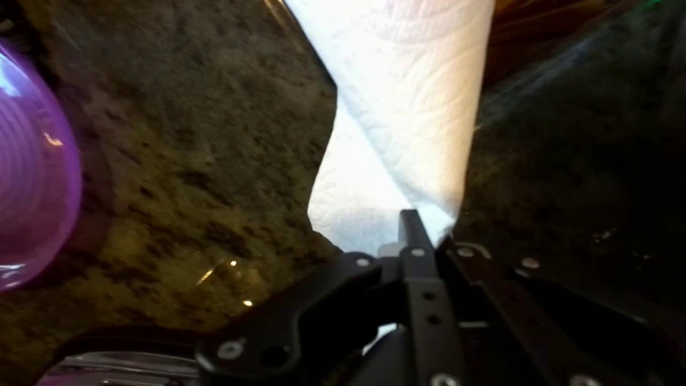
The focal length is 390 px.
Depth of the point at (x=269, y=80) from the viewer in inches?
=> 9.5
Give me the depth of the point at (x=212, y=29). [inches]
=> 9.3
Calculate the distance from the point at (x=207, y=278) to the point at (x=662, y=320). [inches]
=> 10.5
Which of the two, the point at (x=399, y=31) or the point at (x=662, y=320), is further from the camera?
=> point at (x=399, y=31)
How much distance separates the camera from the point at (x=98, y=195) in inches?
=> 10.8
Where along the depth axis is the point at (x=207, y=278), counting from the camera in inches?
=> 11.5
Camera-to-point at (x=150, y=359) range in inches?
=> 10.5
